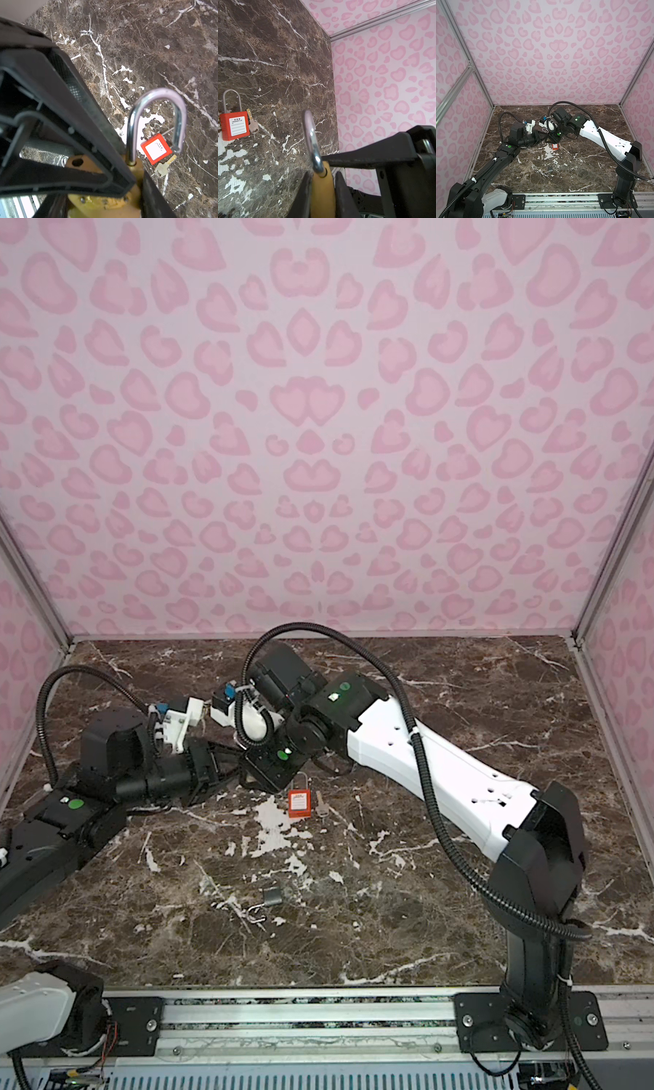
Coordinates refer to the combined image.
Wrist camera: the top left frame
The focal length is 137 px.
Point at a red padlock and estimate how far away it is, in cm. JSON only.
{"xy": [155, 148], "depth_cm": 26.4}
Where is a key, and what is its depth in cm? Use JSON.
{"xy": [165, 166], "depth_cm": 27.4}
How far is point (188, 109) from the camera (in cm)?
28.0
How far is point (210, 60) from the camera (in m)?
0.283
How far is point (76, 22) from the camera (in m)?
0.350
